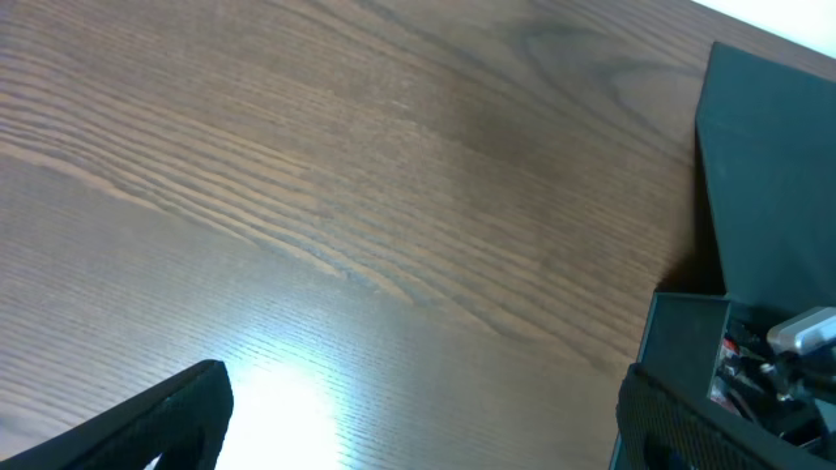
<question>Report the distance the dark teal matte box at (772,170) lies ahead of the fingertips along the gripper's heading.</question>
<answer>0.294 m</answer>
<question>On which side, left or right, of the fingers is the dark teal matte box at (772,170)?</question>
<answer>right</answer>
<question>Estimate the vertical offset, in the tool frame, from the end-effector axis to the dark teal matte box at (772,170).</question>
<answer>down by 0.041 m</answer>
